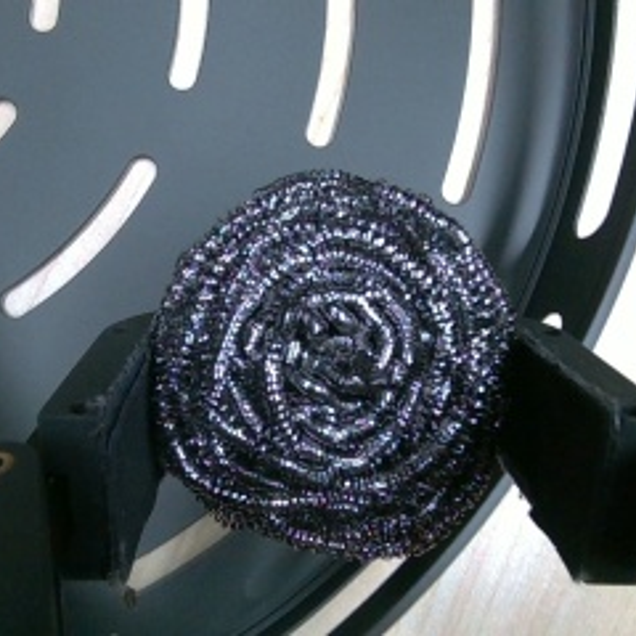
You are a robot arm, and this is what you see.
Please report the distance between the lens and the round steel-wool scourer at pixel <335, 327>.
Depth: 8.3 centimeters.
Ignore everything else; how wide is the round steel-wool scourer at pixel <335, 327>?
Around 5.2 centimeters across.
